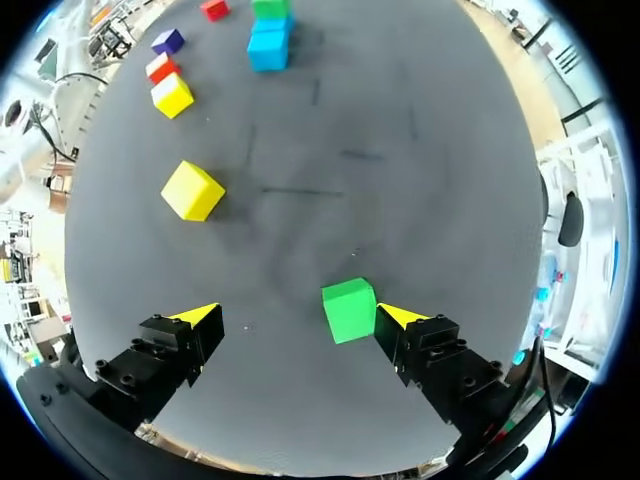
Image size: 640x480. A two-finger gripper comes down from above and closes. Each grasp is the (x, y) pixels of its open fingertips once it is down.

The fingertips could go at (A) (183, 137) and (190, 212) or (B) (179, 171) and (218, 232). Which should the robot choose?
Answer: B

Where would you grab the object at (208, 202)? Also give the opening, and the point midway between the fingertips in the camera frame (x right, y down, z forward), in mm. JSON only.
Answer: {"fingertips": [[177, 222], [227, 166]], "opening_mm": 60, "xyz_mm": [-80, -29, 145]}

